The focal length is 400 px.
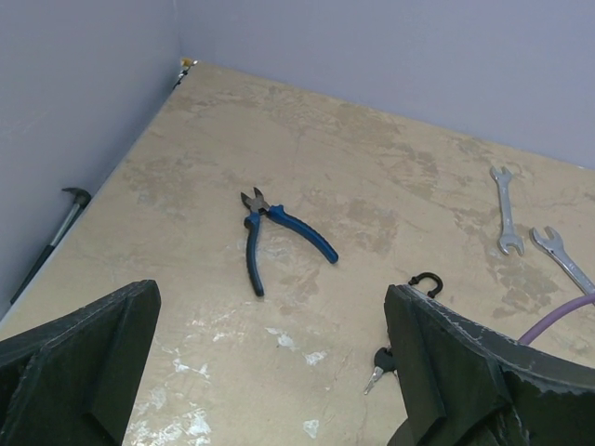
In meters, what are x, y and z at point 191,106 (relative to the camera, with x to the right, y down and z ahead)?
(-0.171, -0.189, 0.644)

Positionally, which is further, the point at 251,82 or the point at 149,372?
the point at 251,82

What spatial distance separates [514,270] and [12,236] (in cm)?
62.4

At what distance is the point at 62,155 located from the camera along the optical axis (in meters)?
0.485

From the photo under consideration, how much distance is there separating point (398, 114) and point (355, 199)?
0.727ft

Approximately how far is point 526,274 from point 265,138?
1.376 ft

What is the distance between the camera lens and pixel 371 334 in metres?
0.459

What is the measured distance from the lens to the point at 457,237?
0.559 meters

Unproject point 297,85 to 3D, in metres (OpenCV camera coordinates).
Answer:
(-0.001, -0.244, 0.712)

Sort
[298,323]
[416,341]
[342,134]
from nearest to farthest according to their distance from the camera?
[416,341] → [298,323] → [342,134]

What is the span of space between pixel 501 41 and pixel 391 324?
586 mm

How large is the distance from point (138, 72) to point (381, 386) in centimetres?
55.0

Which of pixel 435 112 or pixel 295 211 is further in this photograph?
pixel 435 112

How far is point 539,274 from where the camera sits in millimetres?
541

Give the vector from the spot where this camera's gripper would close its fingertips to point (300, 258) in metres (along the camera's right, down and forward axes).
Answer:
(0.014, 0.020, 0.357)

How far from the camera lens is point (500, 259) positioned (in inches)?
21.49

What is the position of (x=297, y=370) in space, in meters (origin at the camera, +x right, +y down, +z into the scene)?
(0.000, 0.158, 0.425)

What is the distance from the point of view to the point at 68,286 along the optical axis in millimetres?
444

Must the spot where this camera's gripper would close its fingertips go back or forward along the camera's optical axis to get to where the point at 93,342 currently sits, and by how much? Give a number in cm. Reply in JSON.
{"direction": "back", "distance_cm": 4.9}

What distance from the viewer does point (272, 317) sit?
0.456 metres

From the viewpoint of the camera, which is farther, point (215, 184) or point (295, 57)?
point (295, 57)

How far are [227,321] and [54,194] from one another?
0.270 m

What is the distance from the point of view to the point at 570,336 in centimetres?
49.2

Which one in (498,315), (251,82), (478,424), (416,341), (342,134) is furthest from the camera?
(251,82)

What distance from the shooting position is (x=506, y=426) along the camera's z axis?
0.220ft

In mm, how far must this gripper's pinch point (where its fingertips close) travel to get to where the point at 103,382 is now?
63

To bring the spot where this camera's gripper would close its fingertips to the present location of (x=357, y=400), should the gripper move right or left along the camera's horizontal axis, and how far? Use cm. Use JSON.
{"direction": "right", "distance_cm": 7.2}
